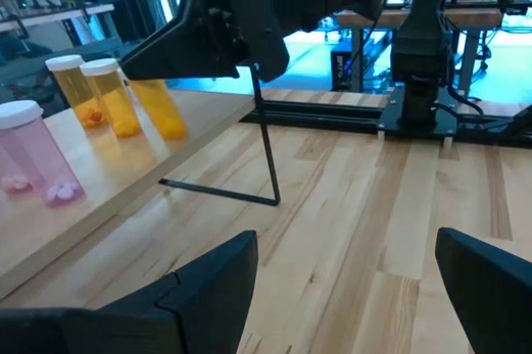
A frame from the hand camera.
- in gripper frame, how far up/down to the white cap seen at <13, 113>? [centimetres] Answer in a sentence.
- For the arm to point straight at the white cap seen at <13, 113>, its up/down shift in gripper coordinates is 3.2 centimetres up.
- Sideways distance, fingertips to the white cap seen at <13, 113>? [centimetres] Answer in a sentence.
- Laterally, the white cap seen at <13, 113> lies away from the gripper tips by 17.6 centimetres left.
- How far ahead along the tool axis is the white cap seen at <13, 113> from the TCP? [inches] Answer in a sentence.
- Depth-wise, along the approach, the white cap seen at <13, 113> lies in front of the fingers by 3.3 inches.
